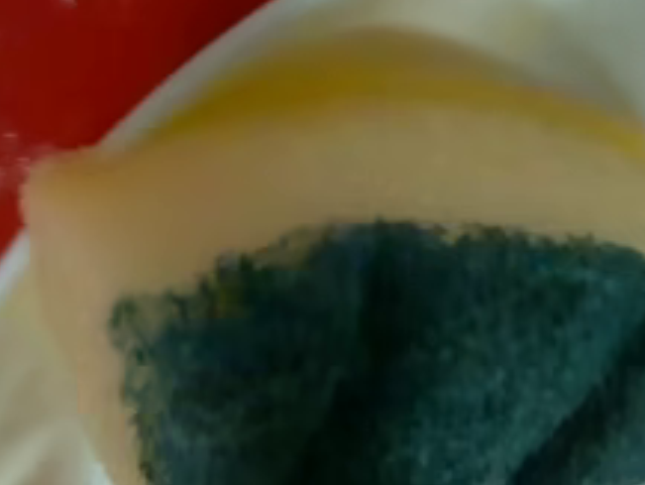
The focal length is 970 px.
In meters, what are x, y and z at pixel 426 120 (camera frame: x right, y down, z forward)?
(0.009, -0.010, 0.082)

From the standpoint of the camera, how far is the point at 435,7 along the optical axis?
3.30 inches

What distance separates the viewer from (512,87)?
85 millimetres

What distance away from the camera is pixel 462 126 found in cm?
8.2

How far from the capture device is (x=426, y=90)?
83 millimetres

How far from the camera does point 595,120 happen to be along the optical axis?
87mm

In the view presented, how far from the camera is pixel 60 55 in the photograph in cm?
9.1

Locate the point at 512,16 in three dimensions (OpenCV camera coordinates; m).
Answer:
(0.017, -0.020, 0.085)

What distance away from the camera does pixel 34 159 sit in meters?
0.10

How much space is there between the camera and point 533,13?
85 mm

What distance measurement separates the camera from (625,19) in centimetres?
8.5
